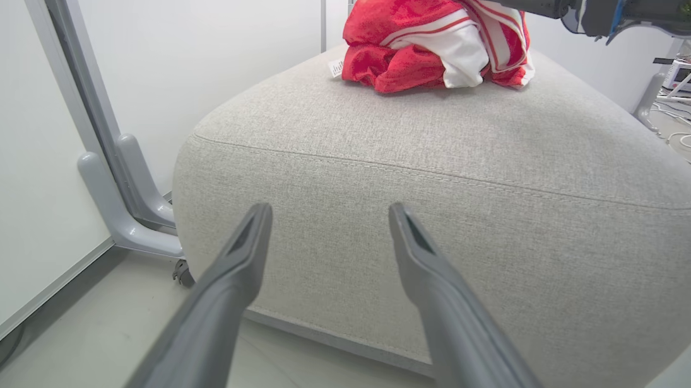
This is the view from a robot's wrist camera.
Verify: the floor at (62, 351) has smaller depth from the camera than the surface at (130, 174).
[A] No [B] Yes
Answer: [B]
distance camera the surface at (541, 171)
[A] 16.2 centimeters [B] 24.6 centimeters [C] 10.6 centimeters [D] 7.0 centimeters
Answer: [B]
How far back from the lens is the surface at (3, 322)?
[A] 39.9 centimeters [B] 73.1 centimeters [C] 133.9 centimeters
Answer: [A]
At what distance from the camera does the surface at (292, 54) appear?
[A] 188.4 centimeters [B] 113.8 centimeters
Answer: [B]
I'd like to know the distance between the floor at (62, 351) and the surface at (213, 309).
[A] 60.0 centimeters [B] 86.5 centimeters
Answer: [A]
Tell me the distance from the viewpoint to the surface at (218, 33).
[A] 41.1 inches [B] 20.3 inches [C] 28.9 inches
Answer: [C]
